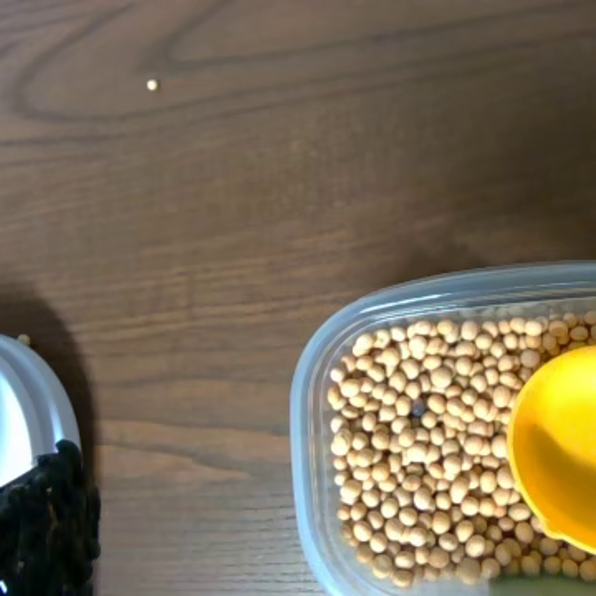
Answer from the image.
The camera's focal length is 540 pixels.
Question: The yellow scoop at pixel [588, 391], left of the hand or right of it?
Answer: right

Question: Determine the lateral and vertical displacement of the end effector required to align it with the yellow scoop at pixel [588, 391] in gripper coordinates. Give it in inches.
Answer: right 3.2 inches, down 1.3 inches

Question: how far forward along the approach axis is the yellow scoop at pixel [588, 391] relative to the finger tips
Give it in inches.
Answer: 3.1 inches

